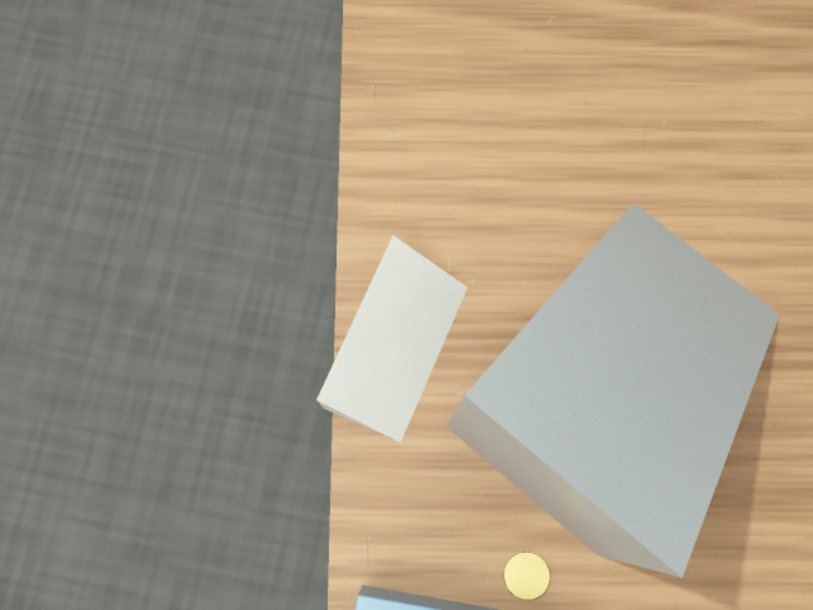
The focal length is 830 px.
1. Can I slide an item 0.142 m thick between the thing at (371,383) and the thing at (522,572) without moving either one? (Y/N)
N
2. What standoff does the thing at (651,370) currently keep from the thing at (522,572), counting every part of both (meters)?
0.017 m
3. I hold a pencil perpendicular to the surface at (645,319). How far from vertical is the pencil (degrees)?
39 degrees
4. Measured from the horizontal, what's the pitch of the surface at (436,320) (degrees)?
40 degrees
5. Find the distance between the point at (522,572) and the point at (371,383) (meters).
0.106 m
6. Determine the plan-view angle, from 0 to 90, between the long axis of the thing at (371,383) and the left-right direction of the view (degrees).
66 degrees
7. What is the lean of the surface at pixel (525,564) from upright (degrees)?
90 degrees
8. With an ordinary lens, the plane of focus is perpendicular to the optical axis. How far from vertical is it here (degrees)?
77 degrees
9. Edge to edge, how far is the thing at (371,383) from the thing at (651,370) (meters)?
0.016 m
